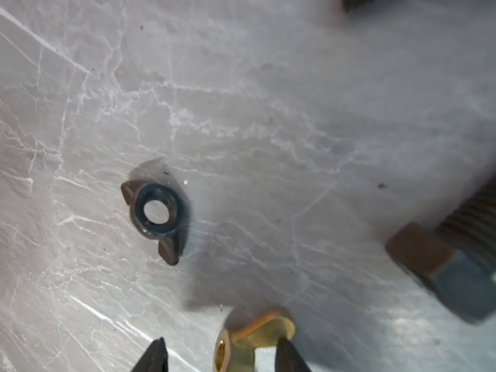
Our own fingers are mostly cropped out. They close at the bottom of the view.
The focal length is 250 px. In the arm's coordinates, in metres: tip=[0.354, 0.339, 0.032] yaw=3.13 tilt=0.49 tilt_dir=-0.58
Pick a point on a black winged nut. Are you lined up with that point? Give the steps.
Black winged nut: pixel (156, 212)
Spot straight below the gripper: (223, 343)
Gap right in the image ≈ -0.037 m
Gap up in the image ≈ 0.047 m
Image right, in the arm's axes = (cos(yaw), sin(yaw)) = (cos(3.13), sin(3.13)) = (-1.000, 0.012)
Image up, in the arm's axes = (-sin(yaw), cos(yaw)) = (-0.012, -1.000)
Move = gap right × image right + gap up × image up = -0.037 × (-1.000, 0.012) + 0.047 × (-0.012, -1.000) = (0.036, -0.047) m
Goal = tip + move = (0.354, 0.339) + (0.036, -0.047) = (0.390, 0.292) m
Distance to move = √(0.036² + (-0.047)²) = 0.059 m
Lined up (within 0.02 m)? 0.059 ≥ 0.02, so no
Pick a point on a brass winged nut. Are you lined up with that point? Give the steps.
Brass winged nut: pixel (242, 356)
Spot straight below the gripper: (223, 343)
Gap right in the image ≈ 0.008 m
Gap up in the image ≈ -0.002 m
Image right, in the arm's axes = (cos(yaw), sin(yaw)) = (cos(3.13), sin(3.13)) = (-1.000, 0.012)
Image up, in the arm's axes = (-sin(yaw), cos(yaw)) = (-0.012, -1.000)
Move = gap right × image right + gap up × image up = 0.008 × (-1.000, 0.012) + (-0.002) × (-0.012, -1.000) = (-0.008, 0.002) m
Goal = tip + move = (0.354, 0.339) + (-0.008, 0.002) = (0.346, 0.341) m
Distance to move = √((-0.008)² + 0.002²) = 0.008 m
Lined up (within 0.02 m)? 0.008 < 0.02, so yes
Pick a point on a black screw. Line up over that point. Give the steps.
Black screw: pixel (485, 234)
Spot straight below the gripper: (223, 343)
Gap right in the image ≈ 0.067 m
Gap up in the image ≈ 0.053 m
Image right, in the arm's axes = (cos(yaw), sin(yaw)) = (cos(3.13), sin(3.13)) = (-1.000, 0.012)
Image up, in the arm's axes = (-sin(yaw), cos(yaw)) = (-0.012, -1.000)
Move = gap right × image right + gap up × image up = 0.067 × (-1.000, 0.012) + 0.053 × (-0.012, -1.000) = (-0.068, -0.052) m
Goal = tip + move = (0.354, 0.339) + (-0.068, -0.052) = (0.286, 0.287) m
Distance to move = √((-0.068)² + (-0.052)²) = 0.086 m
Lined up before the move (within 0.02 m)? 0.086 ≥ 0.02, so no
